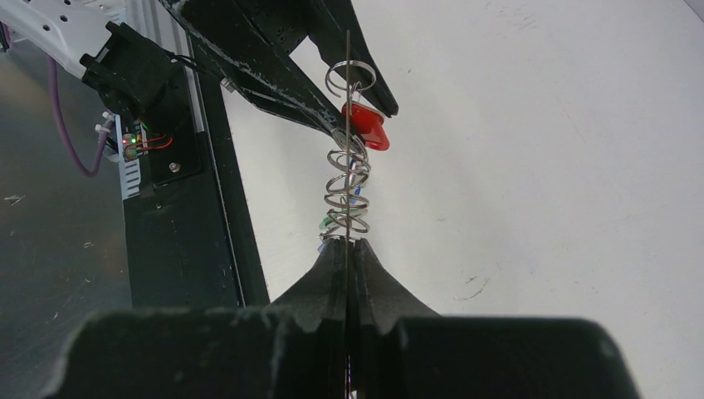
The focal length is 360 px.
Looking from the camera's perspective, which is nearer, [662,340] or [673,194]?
[662,340]

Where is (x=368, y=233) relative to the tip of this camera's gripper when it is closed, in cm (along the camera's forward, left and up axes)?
(29.4, -2.0, -2.1)

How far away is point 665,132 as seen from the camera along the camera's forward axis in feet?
1.52

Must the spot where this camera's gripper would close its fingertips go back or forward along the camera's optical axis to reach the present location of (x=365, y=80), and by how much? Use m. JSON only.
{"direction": "forward", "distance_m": 0.045}

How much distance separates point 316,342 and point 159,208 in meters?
0.50

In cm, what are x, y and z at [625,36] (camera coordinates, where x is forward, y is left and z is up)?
(51.7, -39.8, 24.2)

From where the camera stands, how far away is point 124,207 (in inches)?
18.82

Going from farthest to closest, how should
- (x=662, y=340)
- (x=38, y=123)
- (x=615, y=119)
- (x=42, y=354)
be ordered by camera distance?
(x=38, y=123), (x=615, y=119), (x=42, y=354), (x=662, y=340)

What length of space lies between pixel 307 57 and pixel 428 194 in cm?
27.4

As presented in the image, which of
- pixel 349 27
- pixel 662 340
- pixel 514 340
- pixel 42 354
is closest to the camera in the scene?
pixel 514 340

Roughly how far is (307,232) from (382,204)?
10.0 cm

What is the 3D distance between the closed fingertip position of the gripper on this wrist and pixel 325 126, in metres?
0.08

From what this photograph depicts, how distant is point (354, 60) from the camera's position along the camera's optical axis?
0.18 m

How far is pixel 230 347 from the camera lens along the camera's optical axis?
31 mm

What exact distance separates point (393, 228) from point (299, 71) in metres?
0.29

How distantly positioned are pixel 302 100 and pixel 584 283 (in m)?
0.39

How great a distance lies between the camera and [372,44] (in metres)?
0.54

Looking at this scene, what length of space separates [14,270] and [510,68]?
0.72 meters

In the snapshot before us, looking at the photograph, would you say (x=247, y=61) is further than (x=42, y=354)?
No

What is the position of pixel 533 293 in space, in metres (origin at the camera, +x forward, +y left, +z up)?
(0.406, -0.206, -0.103)

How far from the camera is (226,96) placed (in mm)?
530

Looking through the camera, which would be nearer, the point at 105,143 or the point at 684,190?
the point at 684,190

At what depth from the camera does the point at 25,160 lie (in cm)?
51.6

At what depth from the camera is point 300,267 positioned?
43.6cm

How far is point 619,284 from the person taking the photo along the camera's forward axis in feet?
1.32

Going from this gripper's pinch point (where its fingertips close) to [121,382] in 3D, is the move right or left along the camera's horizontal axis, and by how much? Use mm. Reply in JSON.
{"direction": "left", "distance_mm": 18}

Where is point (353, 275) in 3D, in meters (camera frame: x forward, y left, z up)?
(0.100, 0.000, -0.020)
